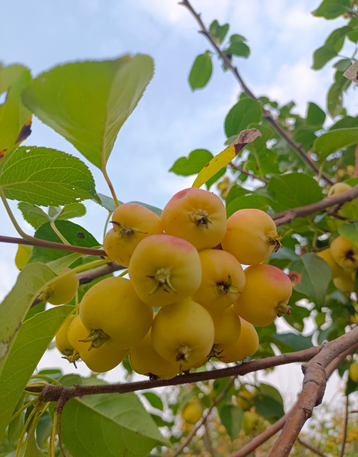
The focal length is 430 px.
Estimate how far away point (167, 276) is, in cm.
14.0
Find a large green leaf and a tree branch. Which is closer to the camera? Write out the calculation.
Large green leaf: at (90, 101), depth ~ 14.7 cm
Tree branch: at (177, 380), depth ~ 17.9 cm
Compare the depths: 14.7 < 17.9
Closer: large green leaf
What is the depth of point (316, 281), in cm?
29.2
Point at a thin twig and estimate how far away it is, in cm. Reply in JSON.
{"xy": [247, 172], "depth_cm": 40.7}
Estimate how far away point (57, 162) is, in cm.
19.6
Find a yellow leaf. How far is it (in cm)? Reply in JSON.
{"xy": [225, 156], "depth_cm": 18.0}
